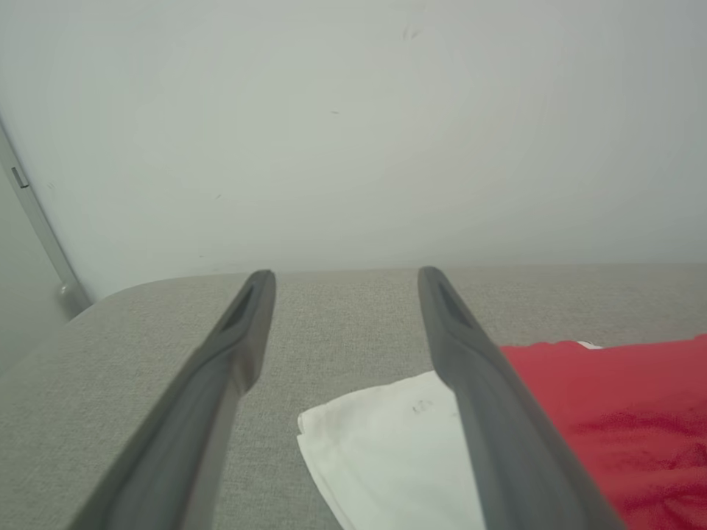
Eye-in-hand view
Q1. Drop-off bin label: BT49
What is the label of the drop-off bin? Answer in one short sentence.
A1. The drop-off bin label is BT49.

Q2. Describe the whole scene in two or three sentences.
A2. A gripper with two grey fingers is held above a grey, fabric-like surface. A white piece of cloth lies near the middle at the bottom, with a crumpled red cloth to its right. Behind them is a plain pale wall with a few small marks.

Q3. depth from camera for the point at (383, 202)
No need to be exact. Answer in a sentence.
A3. The distance between the lens and the point at (383, 202) is 56 cm.

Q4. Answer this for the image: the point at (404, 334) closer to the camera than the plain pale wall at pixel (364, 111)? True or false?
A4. true

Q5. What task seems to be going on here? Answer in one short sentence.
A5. The gripper seems to be getting ready to handle pieces of cloth.

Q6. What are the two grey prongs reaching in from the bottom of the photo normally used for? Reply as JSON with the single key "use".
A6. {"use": "gripping and picking up objects"}

